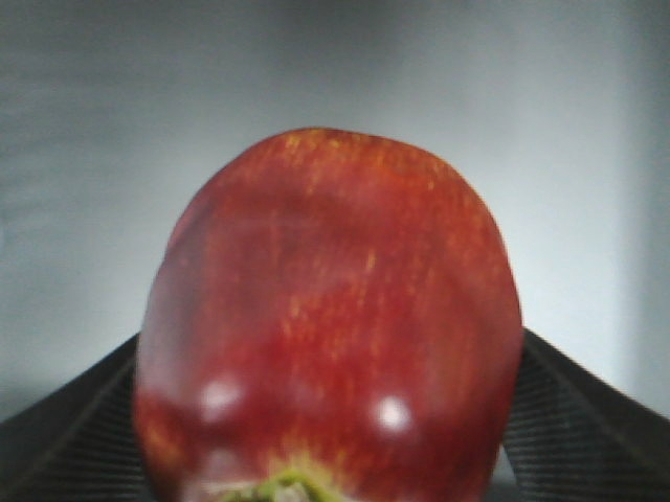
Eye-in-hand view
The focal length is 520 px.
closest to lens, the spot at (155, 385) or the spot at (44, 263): the spot at (155, 385)
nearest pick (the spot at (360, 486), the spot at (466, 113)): the spot at (360, 486)
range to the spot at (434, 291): 3.2 inches
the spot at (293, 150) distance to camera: 4.0 inches
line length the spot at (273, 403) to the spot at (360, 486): 0.7 inches
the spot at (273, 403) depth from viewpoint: 3.2 inches
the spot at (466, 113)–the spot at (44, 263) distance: 10.4 inches
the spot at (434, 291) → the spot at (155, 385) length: 1.8 inches
